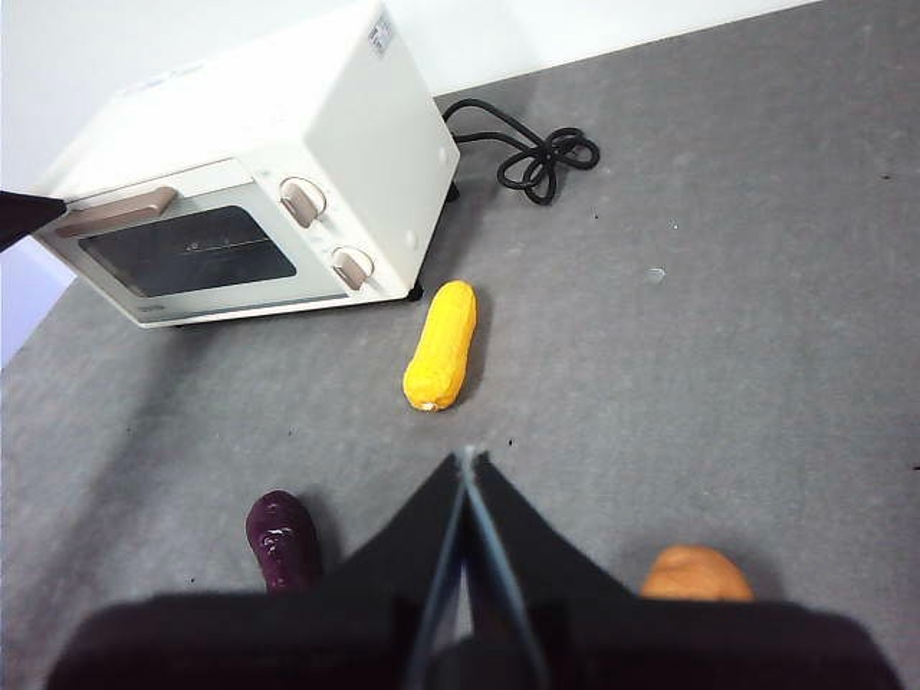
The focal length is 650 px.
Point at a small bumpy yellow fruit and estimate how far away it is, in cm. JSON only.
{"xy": [433, 380], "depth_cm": 49.7}
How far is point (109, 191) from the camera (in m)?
0.543
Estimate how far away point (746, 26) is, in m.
0.673
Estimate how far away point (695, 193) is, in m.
0.555
